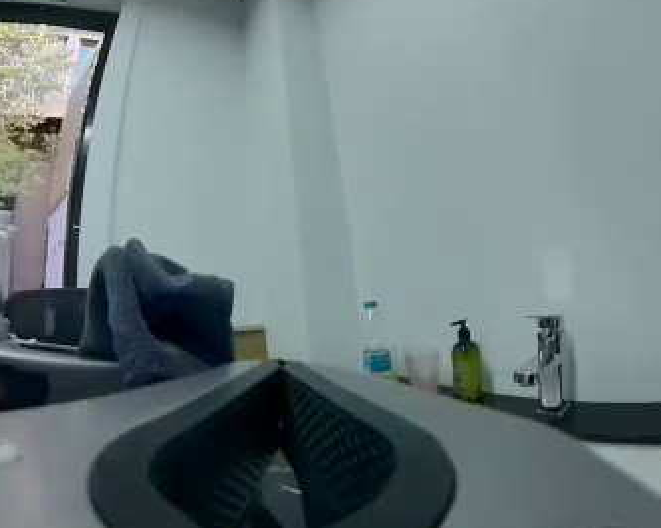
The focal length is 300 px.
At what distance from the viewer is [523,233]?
56.4cm

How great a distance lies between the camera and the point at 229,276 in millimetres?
1020

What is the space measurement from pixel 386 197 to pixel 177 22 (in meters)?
1.235

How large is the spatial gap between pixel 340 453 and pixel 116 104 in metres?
1.255

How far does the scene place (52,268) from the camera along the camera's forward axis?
3.745ft

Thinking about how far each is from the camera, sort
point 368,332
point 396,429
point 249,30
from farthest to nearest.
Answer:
point 249,30, point 368,332, point 396,429

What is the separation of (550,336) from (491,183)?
0.328m

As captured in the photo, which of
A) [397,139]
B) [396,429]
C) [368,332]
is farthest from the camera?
[368,332]

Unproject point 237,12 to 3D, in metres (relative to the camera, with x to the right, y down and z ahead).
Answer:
(-0.445, -1.278, 1.150)

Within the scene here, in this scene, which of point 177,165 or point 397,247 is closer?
point 397,247

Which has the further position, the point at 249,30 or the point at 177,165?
the point at 249,30

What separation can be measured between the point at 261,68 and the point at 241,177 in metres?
0.461

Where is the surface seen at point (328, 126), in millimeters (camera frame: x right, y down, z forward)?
(2, -474, 965)

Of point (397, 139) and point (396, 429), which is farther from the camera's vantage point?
point (397, 139)

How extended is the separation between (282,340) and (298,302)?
159mm

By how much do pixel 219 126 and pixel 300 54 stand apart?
0.429 meters

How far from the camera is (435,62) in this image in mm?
666

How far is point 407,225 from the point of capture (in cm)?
78.8

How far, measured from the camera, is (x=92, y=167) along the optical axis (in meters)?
0.775

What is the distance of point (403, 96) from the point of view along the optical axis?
758mm

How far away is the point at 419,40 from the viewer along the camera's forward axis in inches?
27.08

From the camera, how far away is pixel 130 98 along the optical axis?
33.69 inches

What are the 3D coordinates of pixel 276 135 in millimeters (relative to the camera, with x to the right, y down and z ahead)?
(-173, -425, 922)
